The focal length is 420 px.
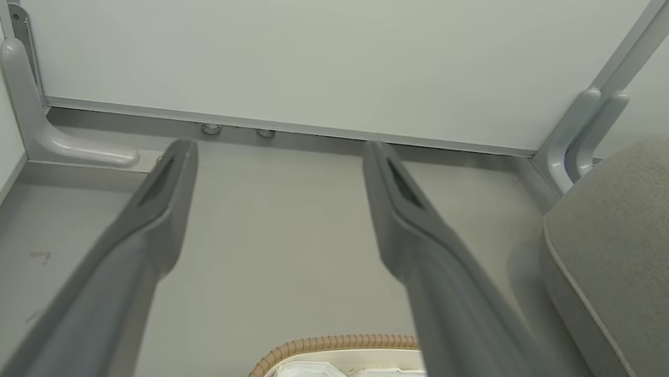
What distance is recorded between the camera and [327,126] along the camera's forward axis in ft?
2.497

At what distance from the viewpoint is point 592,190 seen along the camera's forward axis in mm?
601

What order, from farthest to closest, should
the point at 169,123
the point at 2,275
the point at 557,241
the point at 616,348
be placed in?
1. the point at 169,123
2. the point at 557,241
3. the point at 616,348
4. the point at 2,275

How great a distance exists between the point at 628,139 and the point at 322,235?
691mm

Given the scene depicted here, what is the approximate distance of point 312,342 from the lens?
407mm

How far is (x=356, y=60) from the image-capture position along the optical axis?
26.24 inches

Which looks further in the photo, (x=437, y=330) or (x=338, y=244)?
(x=338, y=244)

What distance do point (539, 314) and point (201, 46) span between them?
0.670 m

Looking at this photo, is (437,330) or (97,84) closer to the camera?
(437,330)

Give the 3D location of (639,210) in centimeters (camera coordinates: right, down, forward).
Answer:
(35.5, 2.2, 53.6)

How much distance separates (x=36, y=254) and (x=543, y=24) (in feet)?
2.769

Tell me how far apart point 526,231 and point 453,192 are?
0.145 metres

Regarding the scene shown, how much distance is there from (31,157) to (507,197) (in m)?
0.863

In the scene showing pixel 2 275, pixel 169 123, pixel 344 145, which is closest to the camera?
pixel 2 275

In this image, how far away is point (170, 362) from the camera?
496mm

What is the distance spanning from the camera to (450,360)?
0.227 feet

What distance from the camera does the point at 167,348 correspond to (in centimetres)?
50.5

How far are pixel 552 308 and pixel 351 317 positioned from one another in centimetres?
34.0

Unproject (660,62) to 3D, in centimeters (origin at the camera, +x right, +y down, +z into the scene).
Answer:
(58.9, -22.9, 79.2)

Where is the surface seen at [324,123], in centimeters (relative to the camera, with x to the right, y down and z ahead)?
(-1.7, -12.0, 75.4)

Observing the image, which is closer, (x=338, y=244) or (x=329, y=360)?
(x=329, y=360)

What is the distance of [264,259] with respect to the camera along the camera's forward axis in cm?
62.9

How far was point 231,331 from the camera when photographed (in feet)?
1.785
